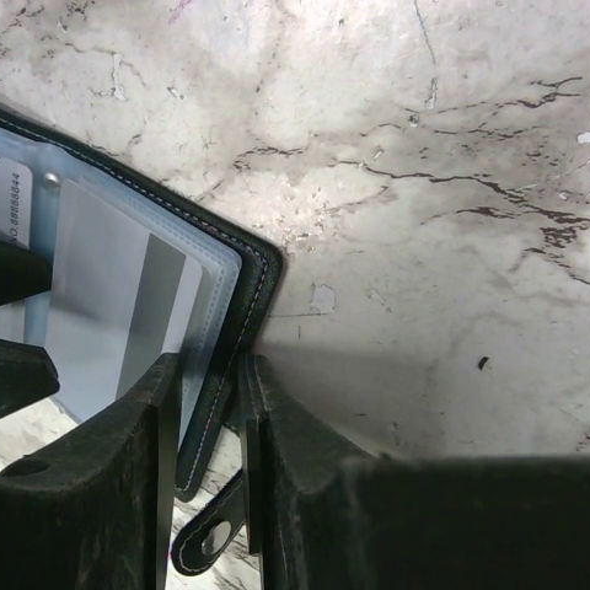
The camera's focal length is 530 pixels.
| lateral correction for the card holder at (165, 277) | Left by 1.3 cm |
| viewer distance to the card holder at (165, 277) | 14.9 cm |
